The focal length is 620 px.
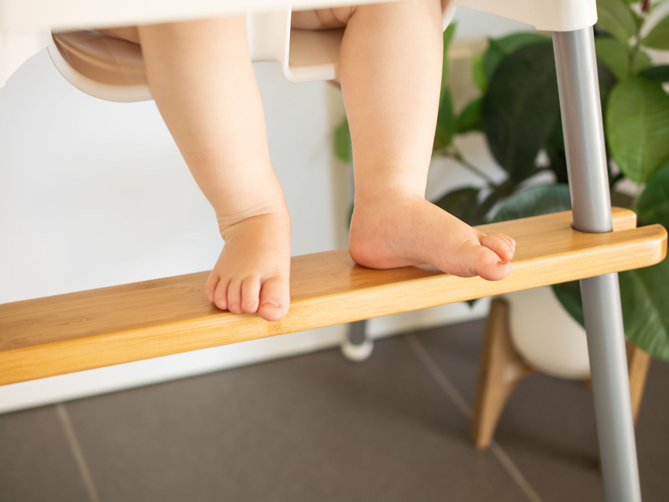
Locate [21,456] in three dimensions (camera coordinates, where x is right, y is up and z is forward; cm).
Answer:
(-51, -33, 100)

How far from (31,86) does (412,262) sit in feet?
2.23

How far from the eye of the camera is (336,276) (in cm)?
53

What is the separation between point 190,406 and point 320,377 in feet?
0.82

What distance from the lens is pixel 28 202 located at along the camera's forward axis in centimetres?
97

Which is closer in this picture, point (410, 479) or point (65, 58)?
point (65, 58)

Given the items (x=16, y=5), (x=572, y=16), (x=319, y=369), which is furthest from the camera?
(x=319, y=369)

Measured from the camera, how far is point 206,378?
1187 millimetres

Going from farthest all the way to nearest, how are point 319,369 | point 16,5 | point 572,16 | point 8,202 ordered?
1. point 319,369
2. point 8,202
3. point 572,16
4. point 16,5

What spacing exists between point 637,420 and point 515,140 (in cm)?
55

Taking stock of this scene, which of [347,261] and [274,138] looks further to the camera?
[274,138]

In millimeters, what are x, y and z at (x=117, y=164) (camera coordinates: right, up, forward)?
(-349, 139, 995)

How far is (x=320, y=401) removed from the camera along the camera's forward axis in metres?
1.14

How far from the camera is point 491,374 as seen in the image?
3.33 ft

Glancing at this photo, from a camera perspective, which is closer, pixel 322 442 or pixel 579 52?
pixel 579 52

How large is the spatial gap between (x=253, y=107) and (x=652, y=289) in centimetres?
57

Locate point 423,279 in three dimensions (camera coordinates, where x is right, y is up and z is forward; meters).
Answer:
(0.07, -0.02, 0.51)

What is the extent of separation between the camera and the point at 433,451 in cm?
104

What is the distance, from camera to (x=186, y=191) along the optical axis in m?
1.04

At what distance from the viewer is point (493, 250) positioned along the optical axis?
49 centimetres

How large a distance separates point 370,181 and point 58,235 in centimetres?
65

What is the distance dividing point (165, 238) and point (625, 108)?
0.73 meters

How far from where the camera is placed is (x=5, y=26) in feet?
1.15
